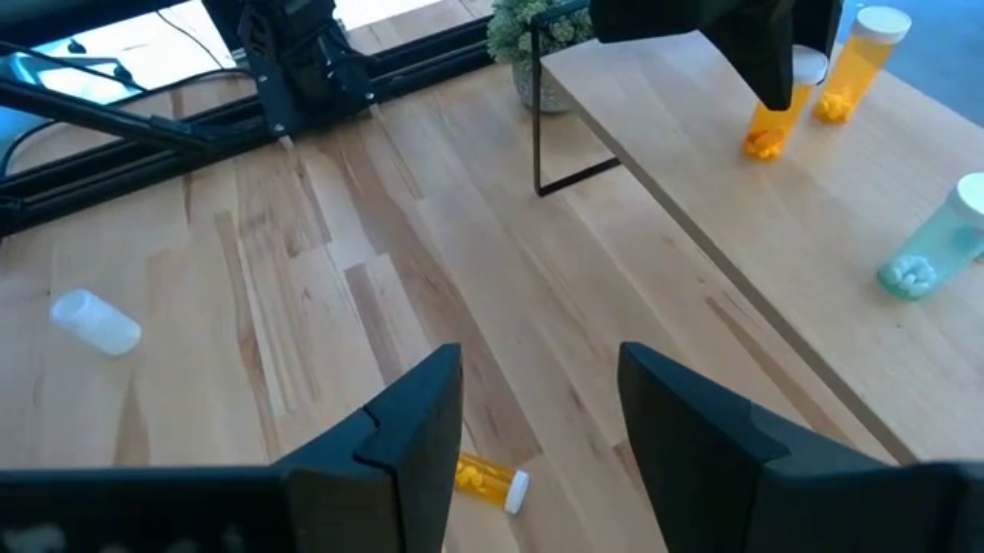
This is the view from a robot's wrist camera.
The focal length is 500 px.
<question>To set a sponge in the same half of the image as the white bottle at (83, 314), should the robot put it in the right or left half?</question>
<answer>left</answer>
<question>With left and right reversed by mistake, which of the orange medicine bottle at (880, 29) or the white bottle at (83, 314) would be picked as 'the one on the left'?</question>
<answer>the orange medicine bottle</answer>
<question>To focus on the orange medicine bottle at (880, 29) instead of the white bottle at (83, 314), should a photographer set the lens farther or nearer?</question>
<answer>nearer</answer>
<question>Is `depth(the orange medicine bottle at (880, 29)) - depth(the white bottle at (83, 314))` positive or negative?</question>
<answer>negative</answer>
